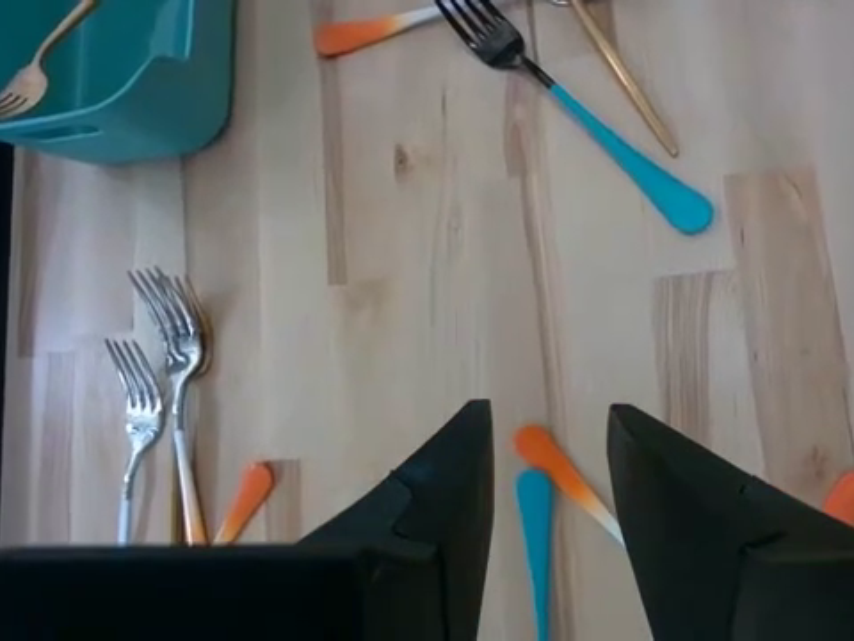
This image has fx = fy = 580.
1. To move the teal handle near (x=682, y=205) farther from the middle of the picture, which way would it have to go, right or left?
Right.
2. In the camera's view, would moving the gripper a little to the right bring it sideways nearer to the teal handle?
Yes.
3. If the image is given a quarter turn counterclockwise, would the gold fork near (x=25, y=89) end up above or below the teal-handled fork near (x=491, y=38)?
Below.
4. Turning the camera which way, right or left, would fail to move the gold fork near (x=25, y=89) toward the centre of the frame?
Right.
